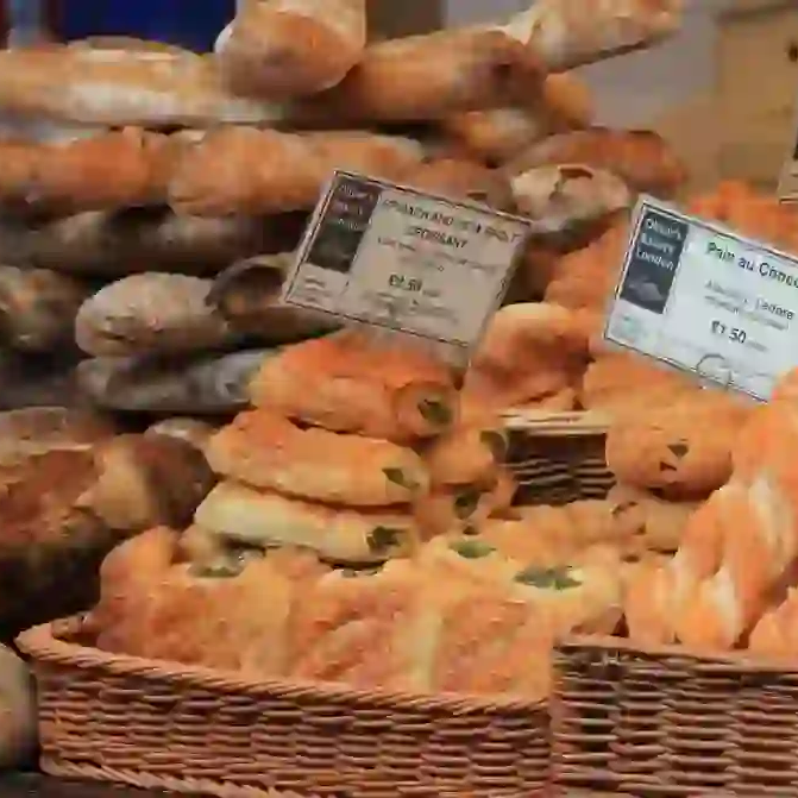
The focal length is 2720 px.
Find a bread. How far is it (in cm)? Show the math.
Location: (278, 169)
Opposite edges: (171, 183), (423, 151)
Size in the image = sqrt((423 - 171)**2 + (183 - 151)**2) = 254 px
Actual size ~ 17.8 cm
Distance = focal length * actual size / size in the image = 2720 * 17.8 / 254 = 190.6 cm
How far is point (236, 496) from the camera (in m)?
1.681
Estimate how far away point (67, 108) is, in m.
2.002
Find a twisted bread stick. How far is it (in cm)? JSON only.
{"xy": [747, 521], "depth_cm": 147.3}
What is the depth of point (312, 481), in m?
1.649
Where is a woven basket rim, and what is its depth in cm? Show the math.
Location: (207, 678)
Opposite edges: (16, 643), (542, 708)
Size in the image = sqrt((542 - 16)**2 + (708 - 643)**2) = 530 px
Actual size ~ 31.1 cm
Distance = focal length * actual size / size in the image = 2720 * 31.1 / 530 = 159.6 cm
